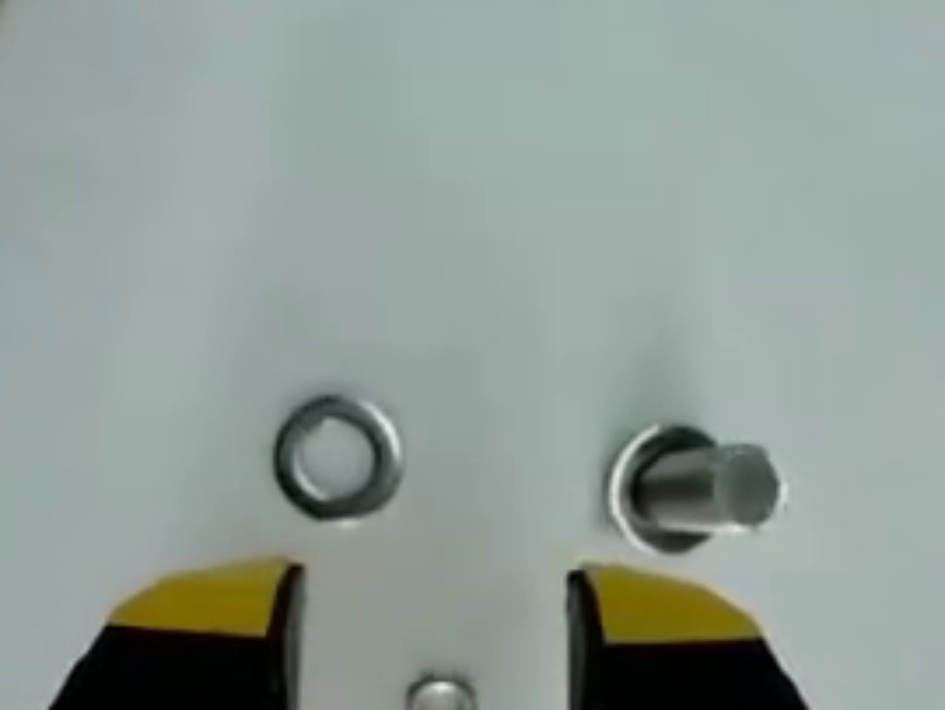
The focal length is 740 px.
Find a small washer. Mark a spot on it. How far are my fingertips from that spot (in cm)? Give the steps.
Where the fingertips would meet: at (425, 589), depth ≈ 12.5 cm
Small washer: at (327, 505), depth ≈ 19.5 cm
Ahead = object depth − fingertip depth = 19.5 − 12.5 = 7.0 cm
Right of the fingertips ≈ -2.5 cm
Down from the fingertips ≈ 0.8 cm
Straight-line distance = √(ahead² + right² + down²) = √(7.0² + (-2.5)² + 0.8²) = 7.5 cm
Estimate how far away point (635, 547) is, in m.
0.189
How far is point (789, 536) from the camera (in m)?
0.186
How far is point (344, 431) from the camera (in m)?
0.202
